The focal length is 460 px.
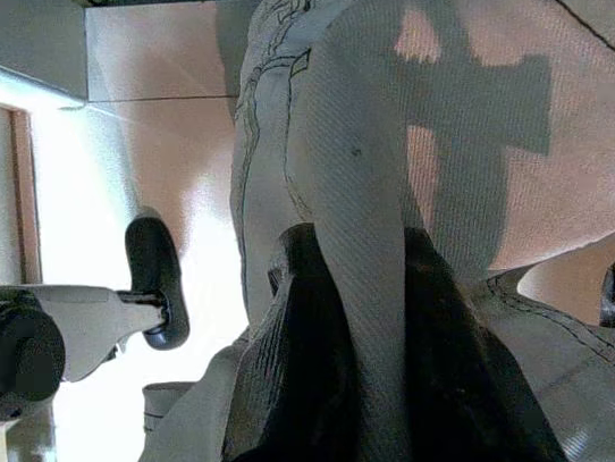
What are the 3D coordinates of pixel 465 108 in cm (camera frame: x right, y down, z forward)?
(3.6, -2.8, 10.3)

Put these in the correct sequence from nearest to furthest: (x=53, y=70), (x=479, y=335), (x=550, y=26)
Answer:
(x=479, y=335), (x=550, y=26), (x=53, y=70)

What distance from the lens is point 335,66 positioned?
0.09m

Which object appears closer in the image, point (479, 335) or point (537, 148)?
point (479, 335)

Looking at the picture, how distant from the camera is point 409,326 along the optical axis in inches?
2.54

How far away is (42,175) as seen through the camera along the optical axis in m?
0.66

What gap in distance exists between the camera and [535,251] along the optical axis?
0.11 meters

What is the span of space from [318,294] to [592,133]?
0.08 meters

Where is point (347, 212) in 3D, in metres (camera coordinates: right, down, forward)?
(0.006, -0.003, 0.070)

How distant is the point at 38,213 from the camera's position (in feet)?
2.18

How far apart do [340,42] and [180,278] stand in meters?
0.60

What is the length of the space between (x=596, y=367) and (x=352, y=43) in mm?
93

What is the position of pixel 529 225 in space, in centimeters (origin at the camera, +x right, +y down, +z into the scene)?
(5.4, -0.1, 11.0)

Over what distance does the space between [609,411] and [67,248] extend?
2.287ft

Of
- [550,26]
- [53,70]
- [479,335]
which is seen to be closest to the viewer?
[479,335]

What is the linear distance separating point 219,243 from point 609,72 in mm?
576

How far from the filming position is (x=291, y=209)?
0.342 ft

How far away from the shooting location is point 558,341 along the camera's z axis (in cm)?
11.3

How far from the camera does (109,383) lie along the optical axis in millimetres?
680

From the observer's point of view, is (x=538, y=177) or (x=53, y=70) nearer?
(x=538, y=177)

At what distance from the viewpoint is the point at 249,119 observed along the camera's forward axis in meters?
0.14

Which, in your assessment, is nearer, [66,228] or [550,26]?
[550,26]

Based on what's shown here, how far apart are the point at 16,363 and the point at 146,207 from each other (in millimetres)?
358
